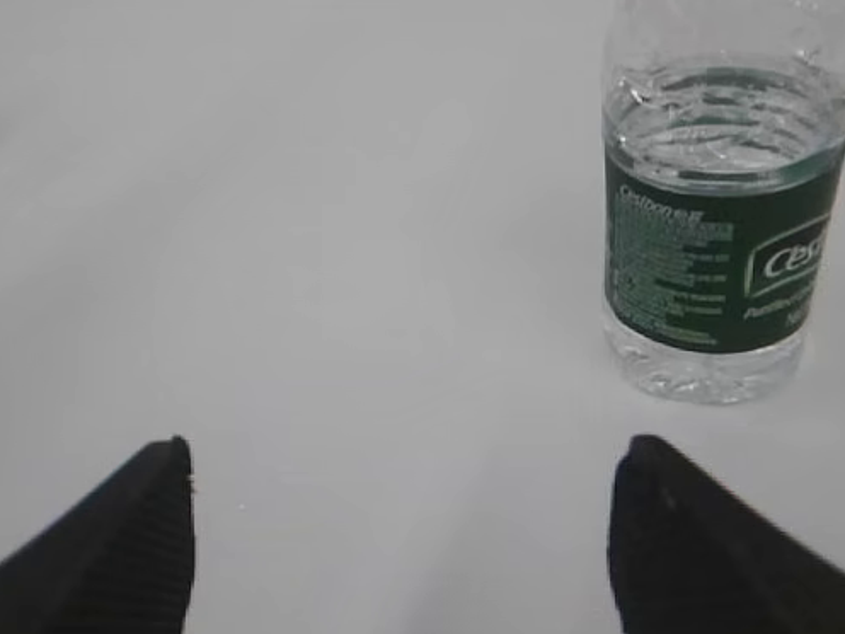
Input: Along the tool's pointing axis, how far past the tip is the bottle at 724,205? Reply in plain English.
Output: 9cm.
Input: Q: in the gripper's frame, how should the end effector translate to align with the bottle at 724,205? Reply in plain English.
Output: It needs 8cm right and 1cm up.
